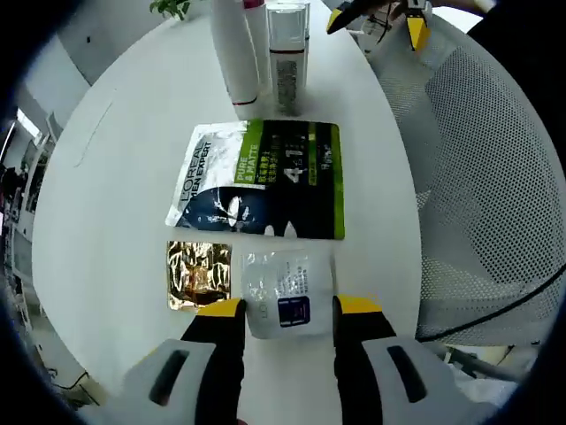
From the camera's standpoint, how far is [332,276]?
0.142 meters

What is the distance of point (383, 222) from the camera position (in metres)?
0.153

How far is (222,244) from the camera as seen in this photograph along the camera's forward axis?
149mm

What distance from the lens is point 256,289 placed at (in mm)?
121

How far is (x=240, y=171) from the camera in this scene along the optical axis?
0.533 feet

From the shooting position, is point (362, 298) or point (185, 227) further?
point (185, 227)

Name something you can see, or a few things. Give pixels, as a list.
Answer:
- grey mesh chair [478, 177]
- desk [115, 159]

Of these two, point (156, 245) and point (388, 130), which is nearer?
point (156, 245)

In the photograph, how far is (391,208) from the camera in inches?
6.14

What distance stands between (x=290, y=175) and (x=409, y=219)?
12.1 centimetres

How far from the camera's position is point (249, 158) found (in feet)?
0.545

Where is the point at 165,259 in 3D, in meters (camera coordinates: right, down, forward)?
(-0.113, 0.044, 0.146)

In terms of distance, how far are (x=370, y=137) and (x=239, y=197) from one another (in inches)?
5.91

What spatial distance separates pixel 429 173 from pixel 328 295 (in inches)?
7.51

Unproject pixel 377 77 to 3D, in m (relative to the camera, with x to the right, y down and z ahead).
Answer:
(0.152, -0.226, 0.225)

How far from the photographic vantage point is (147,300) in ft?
0.440

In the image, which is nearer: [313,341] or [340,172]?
[313,341]

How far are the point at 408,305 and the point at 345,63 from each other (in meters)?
0.341
